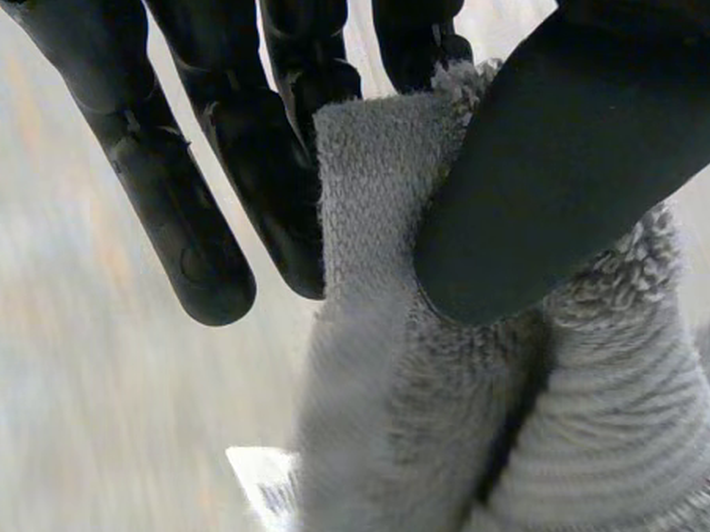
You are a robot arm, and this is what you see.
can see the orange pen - no
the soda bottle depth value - soda bottle not found
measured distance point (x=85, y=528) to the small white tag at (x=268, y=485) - 162 mm
